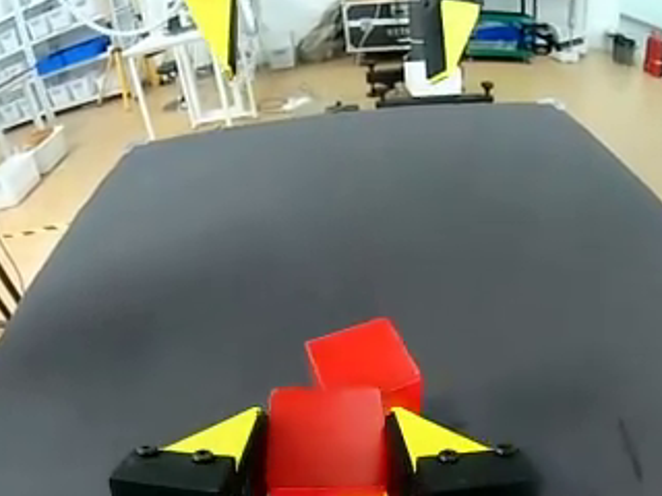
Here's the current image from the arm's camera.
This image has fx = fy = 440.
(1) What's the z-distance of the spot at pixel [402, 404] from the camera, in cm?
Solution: About 13 centimetres.
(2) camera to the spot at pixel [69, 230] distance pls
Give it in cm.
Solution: 46 centimetres from the camera.
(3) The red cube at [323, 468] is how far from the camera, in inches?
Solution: I'd say 4 inches.
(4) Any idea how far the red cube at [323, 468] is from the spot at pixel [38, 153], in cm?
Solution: My estimate is 336 centimetres.
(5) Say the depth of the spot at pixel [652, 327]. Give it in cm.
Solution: Roughly 26 centimetres.
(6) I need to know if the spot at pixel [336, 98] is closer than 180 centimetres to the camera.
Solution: No
